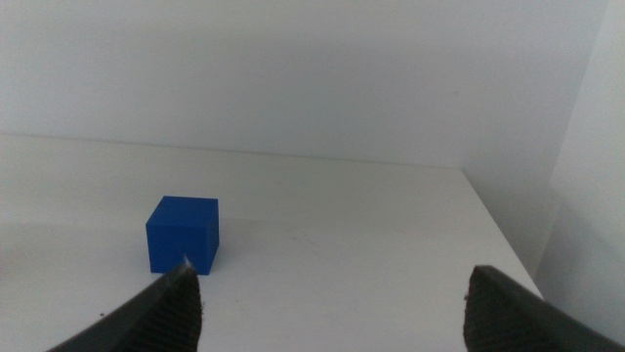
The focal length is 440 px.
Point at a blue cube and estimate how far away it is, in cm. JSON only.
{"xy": [183, 223], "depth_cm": 37.0}
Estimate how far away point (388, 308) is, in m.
0.370
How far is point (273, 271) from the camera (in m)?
0.406
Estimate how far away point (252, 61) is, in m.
0.602
